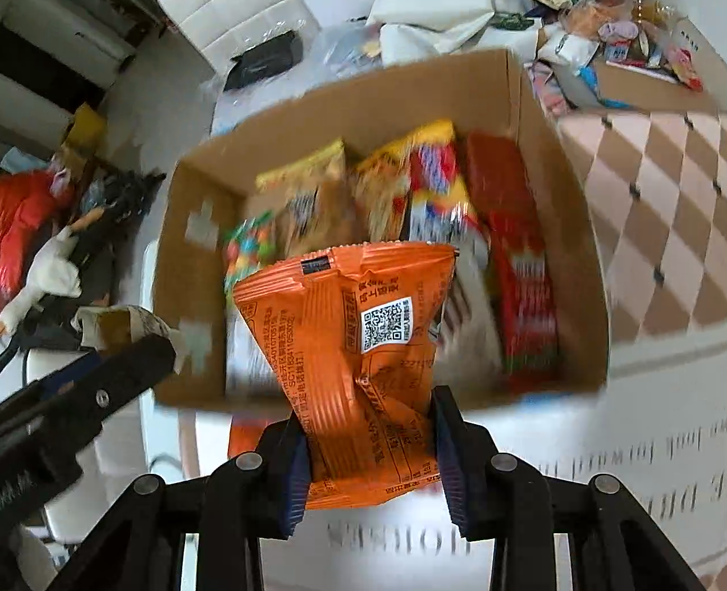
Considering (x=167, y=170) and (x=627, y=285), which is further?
(x=167, y=170)

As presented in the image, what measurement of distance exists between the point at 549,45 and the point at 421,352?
0.848 metres

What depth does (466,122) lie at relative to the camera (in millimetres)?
289

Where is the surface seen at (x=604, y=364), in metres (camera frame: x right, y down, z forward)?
(0.126, 0.035, 0.151)

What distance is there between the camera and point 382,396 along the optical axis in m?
0.094

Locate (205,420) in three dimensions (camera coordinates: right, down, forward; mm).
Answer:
(-188, 147, 371)

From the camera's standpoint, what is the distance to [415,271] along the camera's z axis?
0.341ft

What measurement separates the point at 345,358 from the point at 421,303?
1.09 inches

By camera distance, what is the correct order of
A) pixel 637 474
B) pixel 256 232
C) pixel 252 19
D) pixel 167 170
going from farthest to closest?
pixel 167 170, pixel 252 19, pixel 256 232, pixel 637 474

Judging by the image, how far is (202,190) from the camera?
34.6 cm

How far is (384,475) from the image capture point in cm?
9.3

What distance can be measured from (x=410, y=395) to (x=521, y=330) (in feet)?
0.548

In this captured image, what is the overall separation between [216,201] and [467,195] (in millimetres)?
271

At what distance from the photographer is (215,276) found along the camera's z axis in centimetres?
35.7

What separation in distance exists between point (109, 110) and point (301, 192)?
12.750 feet

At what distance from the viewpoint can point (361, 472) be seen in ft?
0.302

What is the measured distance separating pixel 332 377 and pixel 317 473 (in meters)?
0.030

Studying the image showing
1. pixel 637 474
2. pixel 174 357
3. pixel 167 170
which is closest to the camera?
pixel 174 357

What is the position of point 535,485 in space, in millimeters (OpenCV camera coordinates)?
(38, 42, 63)

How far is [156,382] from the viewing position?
0.388 ft

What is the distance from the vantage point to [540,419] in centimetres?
25.1

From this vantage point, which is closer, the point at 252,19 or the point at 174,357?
the point at 174,357
